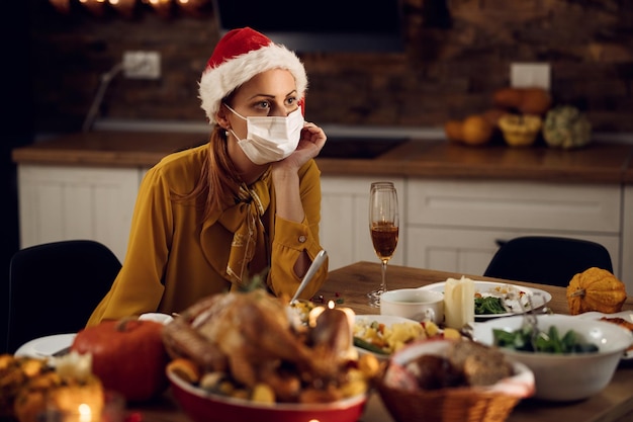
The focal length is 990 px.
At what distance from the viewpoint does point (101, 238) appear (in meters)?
3.71

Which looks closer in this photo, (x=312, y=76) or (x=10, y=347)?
(x=10, y=347)

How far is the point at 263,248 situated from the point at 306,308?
1.89 ft

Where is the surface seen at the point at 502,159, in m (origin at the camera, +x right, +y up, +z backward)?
(0.64, 0.18, -3.37)

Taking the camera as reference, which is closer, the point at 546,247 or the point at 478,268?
the point at 546,247

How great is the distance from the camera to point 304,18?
3.85 meters

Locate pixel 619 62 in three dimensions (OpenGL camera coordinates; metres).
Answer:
(1.14, 0.56, -3.69)

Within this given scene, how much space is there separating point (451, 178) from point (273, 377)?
7.24ft

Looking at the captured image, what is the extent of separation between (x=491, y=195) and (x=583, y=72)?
2.54 ft

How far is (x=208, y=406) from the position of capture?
1.23m

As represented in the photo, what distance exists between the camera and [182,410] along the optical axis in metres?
1.40

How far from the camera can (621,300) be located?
1808mm

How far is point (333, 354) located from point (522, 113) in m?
2.66

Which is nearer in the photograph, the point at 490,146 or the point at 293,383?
the point at 293,383

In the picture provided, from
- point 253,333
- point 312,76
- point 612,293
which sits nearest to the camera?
point 253,333

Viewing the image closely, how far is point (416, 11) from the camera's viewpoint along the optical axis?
3.86 meters

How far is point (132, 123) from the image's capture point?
4.25 meters

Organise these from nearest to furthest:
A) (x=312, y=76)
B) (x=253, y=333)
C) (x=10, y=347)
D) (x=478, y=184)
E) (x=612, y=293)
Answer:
1. (x=253, y=333)
2. (x=612, y=293)
3. (x=10, y=347)
4. (x=478, y=184)
5. (x=312, y=76)

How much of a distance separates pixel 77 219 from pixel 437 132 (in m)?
1.44

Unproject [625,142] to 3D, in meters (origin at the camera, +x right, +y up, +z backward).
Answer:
(1.17, 0.26, -3.74)

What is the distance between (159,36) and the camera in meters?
4.15

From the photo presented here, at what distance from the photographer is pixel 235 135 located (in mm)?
2246

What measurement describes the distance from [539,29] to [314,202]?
179cm
